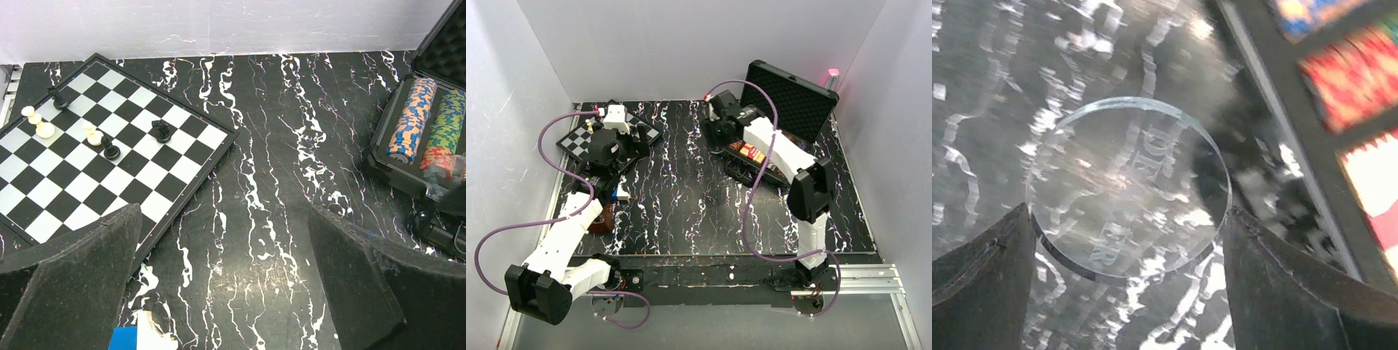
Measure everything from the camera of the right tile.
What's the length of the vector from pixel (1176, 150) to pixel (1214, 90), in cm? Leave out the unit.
15.2
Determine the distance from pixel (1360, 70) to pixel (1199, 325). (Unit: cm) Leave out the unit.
20.7
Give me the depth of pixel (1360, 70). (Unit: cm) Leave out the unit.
21.5
